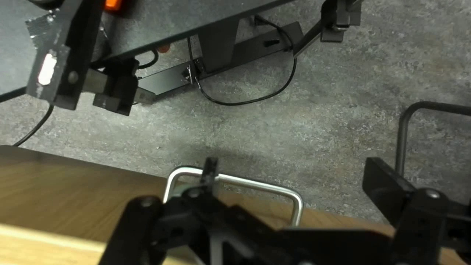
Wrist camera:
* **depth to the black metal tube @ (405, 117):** 99.5 centimetres
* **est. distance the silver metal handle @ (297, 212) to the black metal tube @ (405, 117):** 97.7 centimetres
